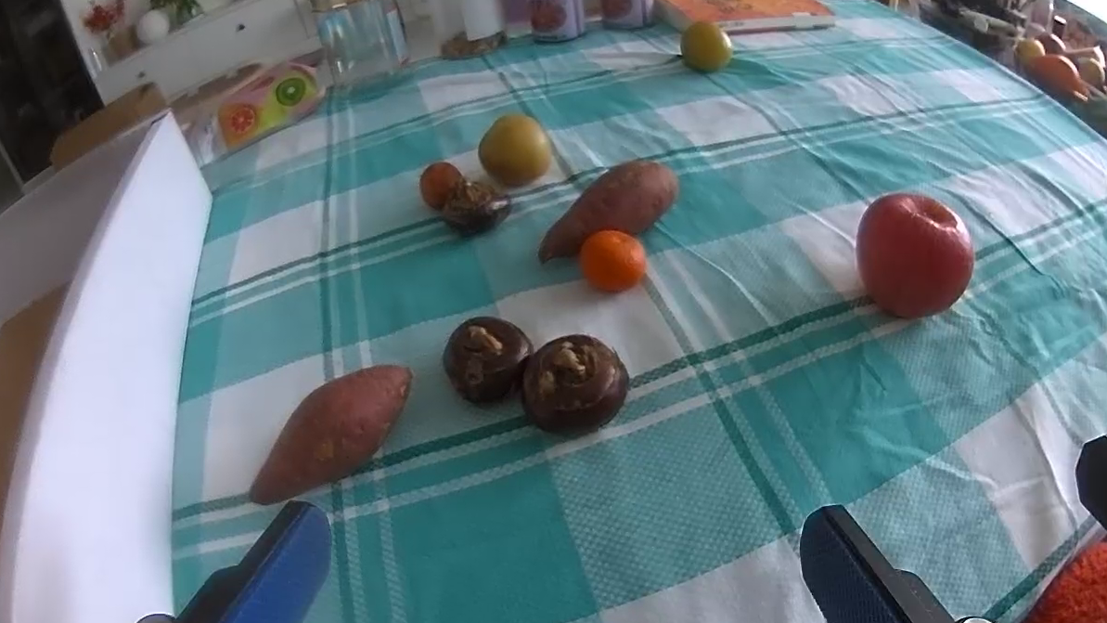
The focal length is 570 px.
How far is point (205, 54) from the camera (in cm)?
216.2
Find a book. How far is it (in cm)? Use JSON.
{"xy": [752, 4], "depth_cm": 58.3}
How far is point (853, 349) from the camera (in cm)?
26.3
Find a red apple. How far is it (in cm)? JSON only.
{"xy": [917, 255], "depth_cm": 23.9}
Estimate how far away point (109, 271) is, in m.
0.240
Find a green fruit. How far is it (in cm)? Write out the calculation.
Pixel: (514, 150)
Edges: (491, 175), (540, 126)
Size in pixels = √((540 − 491)² + (175 − 126)²) = 69 px
True size ≈ 4.7 cm
Depth = focal length × true size ÷ size in pixels = 570 × 4.7 ÷ 69 = 38.8 cm
